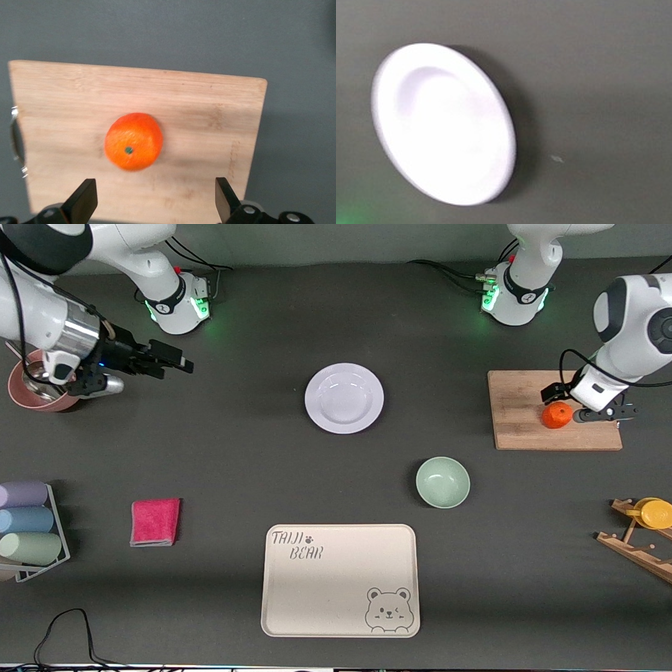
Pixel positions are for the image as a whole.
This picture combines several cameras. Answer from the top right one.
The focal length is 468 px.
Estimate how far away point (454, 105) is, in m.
0.604
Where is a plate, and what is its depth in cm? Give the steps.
Location: (443, 123)
Opposite edges: (405, 47), (483, 203)
Apparent span = √((483 - 405)² + (203 - 47)²) = 174 px
Actual span ≈ 22.1 cm
Distance = focal length · actual span / apparent span = 468 · 22.1 / 174 = 59.4 cm
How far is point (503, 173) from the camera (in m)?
0.563
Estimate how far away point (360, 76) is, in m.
0.698
